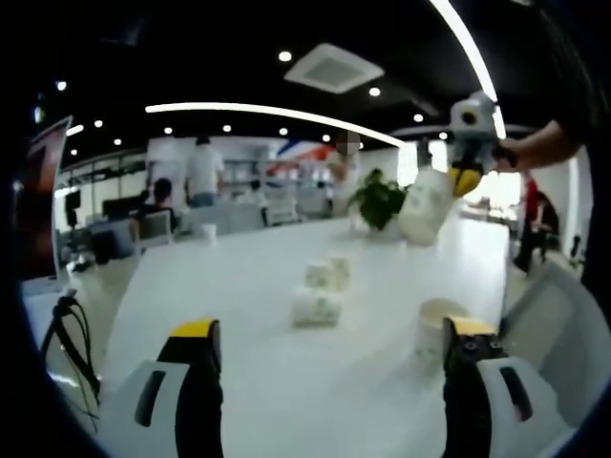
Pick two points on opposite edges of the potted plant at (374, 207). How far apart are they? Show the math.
Physical size ≈ 22.3 cm
Edge pixels: (366, 222), (390, 181)
Size in the image = √((390 - 366)² + (222 - 181)²) = 48 px
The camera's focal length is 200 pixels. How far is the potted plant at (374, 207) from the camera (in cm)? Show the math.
Distance from the camera = focal length × physical size / size in the image = 200 × 22.3 / 48 = 92.9 cm
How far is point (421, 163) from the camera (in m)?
2.175
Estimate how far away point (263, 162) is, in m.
5.068
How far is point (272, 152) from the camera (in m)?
5.268
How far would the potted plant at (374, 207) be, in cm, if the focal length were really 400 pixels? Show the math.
Distance from the camera = focal length × physical size / size in the image = 400 × 22.3 / 48 = 185.8 cm
